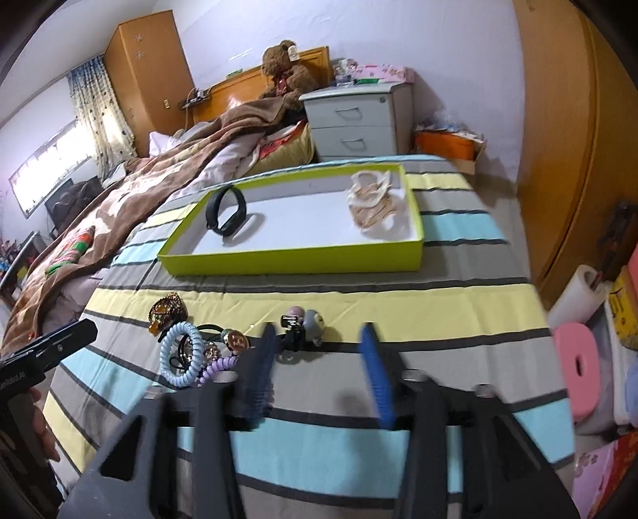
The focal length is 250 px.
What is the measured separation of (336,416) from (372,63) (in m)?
1.494

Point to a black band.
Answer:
(225, 211)

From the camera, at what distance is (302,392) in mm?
146

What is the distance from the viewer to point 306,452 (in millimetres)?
116

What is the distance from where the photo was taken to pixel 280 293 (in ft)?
0.688

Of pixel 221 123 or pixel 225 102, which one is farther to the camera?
pixel 225 102

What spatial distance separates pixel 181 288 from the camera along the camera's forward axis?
244 millimetres

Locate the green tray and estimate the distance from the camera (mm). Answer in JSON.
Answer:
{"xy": [295, 262], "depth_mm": 207}

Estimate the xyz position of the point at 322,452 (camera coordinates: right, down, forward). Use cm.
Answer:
(0.3, 10.8, 11.5)

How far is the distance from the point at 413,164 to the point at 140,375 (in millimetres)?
444

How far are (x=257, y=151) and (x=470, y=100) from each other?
1090mm

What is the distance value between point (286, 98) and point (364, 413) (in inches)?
47.48

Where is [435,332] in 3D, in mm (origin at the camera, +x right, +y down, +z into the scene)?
(82, 45, 153)

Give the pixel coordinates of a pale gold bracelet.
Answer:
(373, 203)

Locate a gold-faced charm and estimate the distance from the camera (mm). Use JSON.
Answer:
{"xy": [235, 339], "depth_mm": 172}

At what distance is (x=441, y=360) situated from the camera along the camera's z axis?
0.454 ft

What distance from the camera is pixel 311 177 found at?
30.6cm

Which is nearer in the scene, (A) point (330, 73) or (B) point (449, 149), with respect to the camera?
(B) point (449, 149)

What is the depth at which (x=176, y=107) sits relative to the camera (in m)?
1.587

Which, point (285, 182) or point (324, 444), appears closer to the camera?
point (324, 444)

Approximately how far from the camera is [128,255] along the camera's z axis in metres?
0.341

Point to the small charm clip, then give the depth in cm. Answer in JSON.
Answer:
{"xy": [297, 325], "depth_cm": 16.3}
